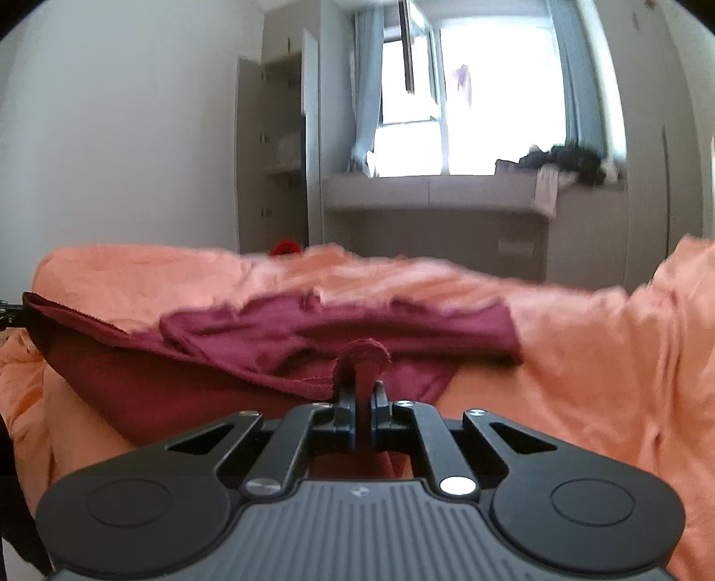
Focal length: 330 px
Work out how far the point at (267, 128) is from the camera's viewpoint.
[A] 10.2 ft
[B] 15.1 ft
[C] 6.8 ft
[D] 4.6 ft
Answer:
C
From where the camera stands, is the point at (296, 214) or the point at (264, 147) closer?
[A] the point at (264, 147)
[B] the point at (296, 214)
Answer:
A
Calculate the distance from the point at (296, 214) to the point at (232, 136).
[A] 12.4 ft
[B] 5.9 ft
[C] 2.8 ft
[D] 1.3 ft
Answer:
C
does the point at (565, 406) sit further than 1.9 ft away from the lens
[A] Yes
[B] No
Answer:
B
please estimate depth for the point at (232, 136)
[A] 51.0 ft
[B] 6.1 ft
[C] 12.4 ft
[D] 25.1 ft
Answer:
B
